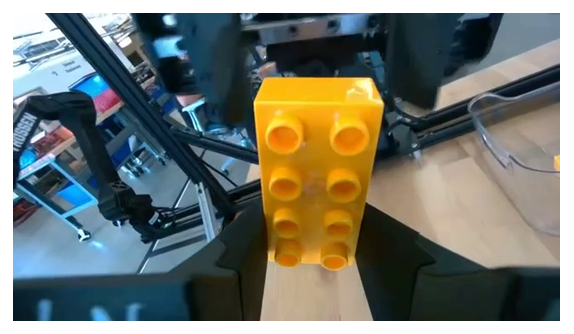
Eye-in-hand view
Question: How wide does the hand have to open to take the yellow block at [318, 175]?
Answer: about 0.031 m

